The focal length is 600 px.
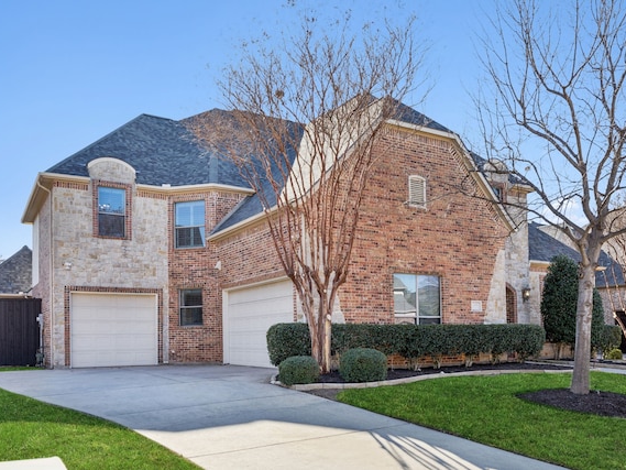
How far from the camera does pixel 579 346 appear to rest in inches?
404

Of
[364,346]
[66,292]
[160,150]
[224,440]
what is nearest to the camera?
[224,440]

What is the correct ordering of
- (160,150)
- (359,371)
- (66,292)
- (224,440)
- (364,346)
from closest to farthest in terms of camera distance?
(224,440) → (359,371) → (364,346) → (66,292) → (160,150)

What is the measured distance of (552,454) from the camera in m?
7.16

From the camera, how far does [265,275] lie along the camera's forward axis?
15459 millimetres

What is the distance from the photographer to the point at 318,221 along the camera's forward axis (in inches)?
495

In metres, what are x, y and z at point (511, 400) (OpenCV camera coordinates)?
(3.29, 2.74, 9.87)

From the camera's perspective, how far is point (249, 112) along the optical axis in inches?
486

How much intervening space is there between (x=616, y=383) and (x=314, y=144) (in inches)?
310

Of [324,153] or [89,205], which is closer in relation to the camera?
[324,153]

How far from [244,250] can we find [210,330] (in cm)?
326

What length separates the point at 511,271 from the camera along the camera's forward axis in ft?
67.7

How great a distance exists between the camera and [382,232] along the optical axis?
14.8 metres

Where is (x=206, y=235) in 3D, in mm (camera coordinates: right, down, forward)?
(-3355, -1, 18785)

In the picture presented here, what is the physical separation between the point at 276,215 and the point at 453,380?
5.93 metres

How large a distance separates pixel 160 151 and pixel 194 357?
7197 mm

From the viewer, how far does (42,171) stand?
56.5 feet

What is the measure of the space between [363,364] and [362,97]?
17.4 ft

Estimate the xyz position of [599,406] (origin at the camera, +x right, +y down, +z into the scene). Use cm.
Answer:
(452, 271, 938)

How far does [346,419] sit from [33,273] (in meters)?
17.4

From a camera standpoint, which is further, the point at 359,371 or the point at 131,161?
the point at 131,161

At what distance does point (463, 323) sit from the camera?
52.2 ft

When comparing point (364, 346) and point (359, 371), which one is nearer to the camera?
point (359, 371)
